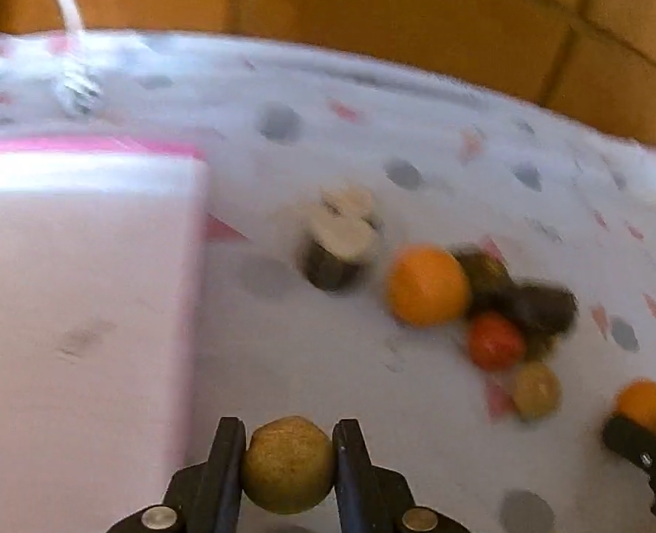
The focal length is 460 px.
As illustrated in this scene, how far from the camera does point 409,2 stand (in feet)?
1.369

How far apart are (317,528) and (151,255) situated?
0.470ft

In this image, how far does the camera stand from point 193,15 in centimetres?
39.0

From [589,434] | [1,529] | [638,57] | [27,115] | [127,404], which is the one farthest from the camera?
[638,57]

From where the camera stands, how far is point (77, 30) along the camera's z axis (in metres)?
0.267

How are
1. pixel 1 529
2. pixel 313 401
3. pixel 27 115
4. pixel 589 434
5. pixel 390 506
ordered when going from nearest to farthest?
pixel 390 506
pixel 1 529
pixel 313 401
pixel 589 434
pixel 27 115

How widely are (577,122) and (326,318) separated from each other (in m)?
0.530

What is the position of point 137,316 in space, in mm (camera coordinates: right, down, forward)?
(-81, 20, 180)

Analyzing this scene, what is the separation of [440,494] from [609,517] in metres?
0.100

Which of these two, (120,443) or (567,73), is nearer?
(120,443)

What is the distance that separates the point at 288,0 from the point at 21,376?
0.411 meters

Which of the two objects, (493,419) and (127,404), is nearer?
(127,404)

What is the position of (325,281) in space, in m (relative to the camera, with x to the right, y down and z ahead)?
(-0.001, 0.007, 0.223)

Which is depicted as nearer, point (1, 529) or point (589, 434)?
point (1, 529)

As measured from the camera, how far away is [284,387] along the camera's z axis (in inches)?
7.04

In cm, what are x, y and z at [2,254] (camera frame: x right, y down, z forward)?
(-16.2, -1.0, 18.5)

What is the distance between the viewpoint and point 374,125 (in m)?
0.335

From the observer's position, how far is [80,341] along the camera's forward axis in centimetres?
16.4

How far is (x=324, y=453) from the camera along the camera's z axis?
0.105 metres

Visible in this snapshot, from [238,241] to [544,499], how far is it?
198 mm

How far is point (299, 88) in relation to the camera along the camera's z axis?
15.27 inches

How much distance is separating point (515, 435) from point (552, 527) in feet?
0.158

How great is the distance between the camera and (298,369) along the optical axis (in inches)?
7.35
